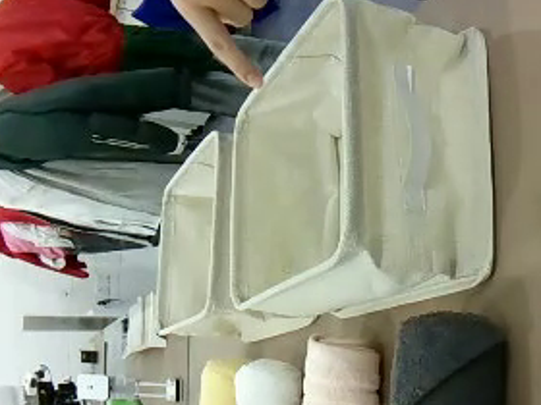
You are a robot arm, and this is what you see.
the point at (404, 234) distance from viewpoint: 19.4 inches.
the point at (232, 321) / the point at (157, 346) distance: 67.1 inches.
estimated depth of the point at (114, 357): 127.3 inches.
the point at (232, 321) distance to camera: 32.7 inches.
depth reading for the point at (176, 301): 38.7 inches.
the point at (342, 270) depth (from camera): 19.9 inches.
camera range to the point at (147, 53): 95.4 inches.
